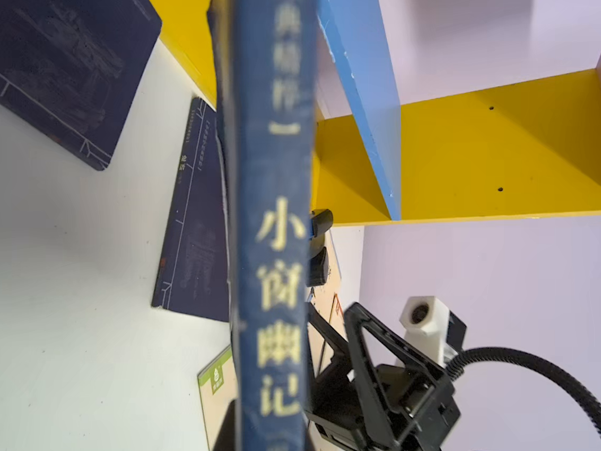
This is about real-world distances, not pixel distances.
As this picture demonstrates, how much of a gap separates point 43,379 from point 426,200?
1.646 ft

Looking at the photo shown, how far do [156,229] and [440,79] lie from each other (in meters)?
0.64

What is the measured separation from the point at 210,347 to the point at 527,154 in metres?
0.47

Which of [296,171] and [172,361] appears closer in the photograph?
[296,171]

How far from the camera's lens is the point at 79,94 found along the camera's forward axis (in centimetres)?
21.9

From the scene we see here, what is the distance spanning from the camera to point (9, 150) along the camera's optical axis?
184 mm

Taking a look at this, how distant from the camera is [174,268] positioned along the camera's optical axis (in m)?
0.30

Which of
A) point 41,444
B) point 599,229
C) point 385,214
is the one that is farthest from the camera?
point 599,229

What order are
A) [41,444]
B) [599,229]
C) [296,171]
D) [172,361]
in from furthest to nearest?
[599,229], [172,361], [41,444], [296,171]

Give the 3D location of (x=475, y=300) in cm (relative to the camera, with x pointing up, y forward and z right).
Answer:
(-15.6, 85.4, 38.4)

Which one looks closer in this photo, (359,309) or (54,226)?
(54,226)

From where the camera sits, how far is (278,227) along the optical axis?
0.159 ft

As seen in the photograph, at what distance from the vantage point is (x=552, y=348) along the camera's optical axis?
2.540 feet

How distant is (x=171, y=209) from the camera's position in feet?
1.00

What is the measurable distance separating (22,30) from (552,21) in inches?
28.80

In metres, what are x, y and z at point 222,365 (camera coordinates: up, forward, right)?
(-0.138, 0.372, -0.084)

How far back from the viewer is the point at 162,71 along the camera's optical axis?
0.30m

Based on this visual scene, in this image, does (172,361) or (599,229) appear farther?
(599,229)

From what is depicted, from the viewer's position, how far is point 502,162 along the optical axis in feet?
1.73

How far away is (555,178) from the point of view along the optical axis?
0.50m

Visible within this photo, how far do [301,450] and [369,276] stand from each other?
924 millimetres

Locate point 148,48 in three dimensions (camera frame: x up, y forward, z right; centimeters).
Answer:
(13.6, 27.6, -12.5)

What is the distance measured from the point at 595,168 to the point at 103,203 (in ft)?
1.83
